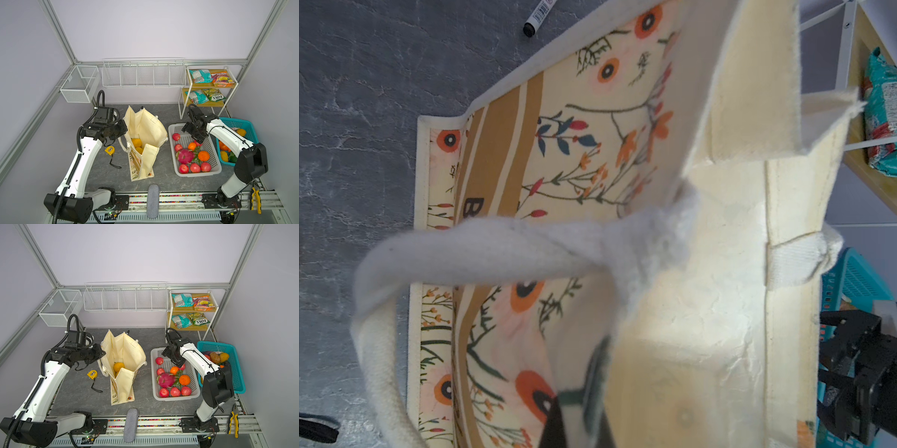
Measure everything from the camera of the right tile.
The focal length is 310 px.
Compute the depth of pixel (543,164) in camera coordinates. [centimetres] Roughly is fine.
About 16 cm from the camera.
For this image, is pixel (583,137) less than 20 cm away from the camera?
Yes.
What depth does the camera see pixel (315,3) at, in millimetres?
Roughly 249 mm from the viewpoint.
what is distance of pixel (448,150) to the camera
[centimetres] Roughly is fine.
It's roughly 30 cm from the lens.
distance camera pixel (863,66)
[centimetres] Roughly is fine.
Approximately 46 cm.
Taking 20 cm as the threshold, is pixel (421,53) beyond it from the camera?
Yes.
